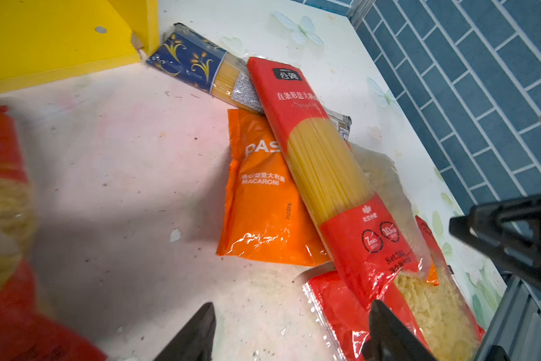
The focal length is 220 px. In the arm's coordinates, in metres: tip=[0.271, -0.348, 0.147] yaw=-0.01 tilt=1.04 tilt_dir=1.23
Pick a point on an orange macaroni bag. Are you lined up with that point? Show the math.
Orange macaroni bag: at (260, 207)
Where the gripper would land if lowered vertically: (215, 311)
Gap right in the picture ≈ 0.019 m
Gap up in the picture ≈ 0.080 m
Picture right, in the arm's axes = (cos(yaw), sin(yaw)) = (cos(-0.01), sin(-0.01)) = (1.000, -0.010)
Picture up, in the arm's axes = (-sin(yaw), cos(yaw)) = (0.010, 1.000)
Move = gap right * picture right + gap up * picture up = 0.019 * (1.000, -0.010) + 0.080 * (0.010, 1.000) = (0.020, 0.080) m
Target = tip + move = (0.271, -0.348) + (0.020, 0.080) = (0.291, -0.268) m
Distance to move = sqrt(0.020^2 + 0.080^2) = 0.082 m
Lined up (within 0.02 m)? 0.082 >= 0.02, so no
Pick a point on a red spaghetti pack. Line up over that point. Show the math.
Red spaghetti pack: at (324, 170)
Where the gripper would land if lowered vertically: (215, 311)
Gap right in the picture ≈ 0.073 m
Gap up in the picture ≈ 0.116 m
Picture right, in the arm's axes = (cos(yaw), sin(yaw)) = (cos(-0.01), sin(-0.01)) = (1.000, -0.010)
Picture up, in the arm's axes = (-sin(yaw), cos(yaw)) = (0.010, 1.000)
Move = gap right * picture right + gap up * picture up = 0.073 * (1.000, -0.010) + 0.116 * (0.010, 1.000) = (0.074, 0.115) m
Target = tip + move = (0.271, -0.348) + (0.074, 0.115) = (0.345, -0.233) m
Distance to move = sqrt(0.074^2 + 0.115^2) = 0.137 m
Lined up already (within 0.02 m)? 0.137 >= 0.02, so no
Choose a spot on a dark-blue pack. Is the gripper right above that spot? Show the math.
Dark-blue pack: at (189, 58)
Where the gripper would land if lowered vertically: (215, 311)
Gap right in the picture ≈ -0.074 m
Gap up in the picture ≈ 0.246 m
Picture right, in the arm's axes = (cos(yaw), sin(yaw)) = (cos(-0.01), sin(-0.01)) = (1.000, -0.010)
Picture up, in the arm's axes = (-sin(yaw), cos(yaw)) = (0.010, 1.000)
Move = gap right * picture right + gap up * picture up = -0.074 * (1.000, -0.010) + 0.246 * (0.010, 1.000) = (-0.072, 0.247) m
Target = tip + move = (0.271, -0.348) + (-0.072, 0.247) = (0.199, -0.101) m
Distance to move = sqrt((-0.072)^2 + 0.247^2) = 0.257 m
Lined up (within 0.02 m)? 0.257 >= 0.02, so no
